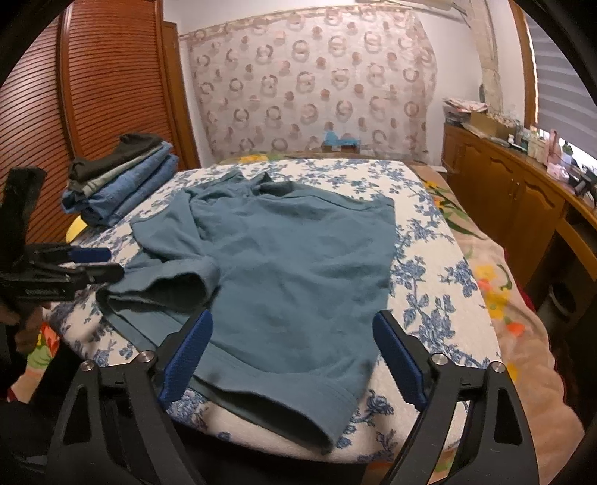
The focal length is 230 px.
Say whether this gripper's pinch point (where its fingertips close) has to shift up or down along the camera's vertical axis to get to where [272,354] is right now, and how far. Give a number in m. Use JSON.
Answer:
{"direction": "down", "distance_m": 0.035}

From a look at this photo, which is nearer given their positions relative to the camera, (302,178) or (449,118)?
(302,178)

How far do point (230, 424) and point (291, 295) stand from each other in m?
0.105

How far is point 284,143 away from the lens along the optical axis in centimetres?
205.2

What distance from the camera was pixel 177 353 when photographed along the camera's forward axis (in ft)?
0.232

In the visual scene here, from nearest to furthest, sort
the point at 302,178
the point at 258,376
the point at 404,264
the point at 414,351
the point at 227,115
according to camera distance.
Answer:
the point at 414,351 < the point at 258,376 < the point at 404,264 < the point at 302,178 < the point at 227,115

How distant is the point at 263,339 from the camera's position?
0.150m

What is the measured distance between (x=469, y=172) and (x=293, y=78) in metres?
1.668

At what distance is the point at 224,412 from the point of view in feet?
0.365

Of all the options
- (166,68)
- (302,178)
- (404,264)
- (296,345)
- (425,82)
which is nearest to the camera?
(296,345)

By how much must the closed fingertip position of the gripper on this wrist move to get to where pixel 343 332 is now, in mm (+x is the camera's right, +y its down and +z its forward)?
(34, 23, 20)

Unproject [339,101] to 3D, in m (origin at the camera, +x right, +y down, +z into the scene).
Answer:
(0.412, -1.291, 1.714)

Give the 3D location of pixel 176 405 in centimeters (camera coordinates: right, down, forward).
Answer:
(-7.8, 10.7, 11.2)

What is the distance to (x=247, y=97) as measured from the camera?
181.1 cm

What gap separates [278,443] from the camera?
0.095m

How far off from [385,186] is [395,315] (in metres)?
0.236

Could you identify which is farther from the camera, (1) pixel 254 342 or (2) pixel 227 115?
(2) pixel 227 115

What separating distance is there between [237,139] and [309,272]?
2.277 m

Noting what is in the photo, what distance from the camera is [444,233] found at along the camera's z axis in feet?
0.740

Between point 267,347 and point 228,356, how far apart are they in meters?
0.029

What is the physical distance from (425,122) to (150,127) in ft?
7.002

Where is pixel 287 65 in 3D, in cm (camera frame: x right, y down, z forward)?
(-5.1, -161.3, 156.9)

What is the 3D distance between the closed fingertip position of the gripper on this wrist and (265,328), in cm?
4.1

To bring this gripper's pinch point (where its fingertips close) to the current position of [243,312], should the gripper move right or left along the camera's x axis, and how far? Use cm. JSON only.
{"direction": "left", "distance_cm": 3.9}

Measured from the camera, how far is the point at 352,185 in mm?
340

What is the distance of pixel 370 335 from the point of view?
0.471 ft

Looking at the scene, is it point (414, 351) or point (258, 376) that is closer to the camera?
point (414, 351)
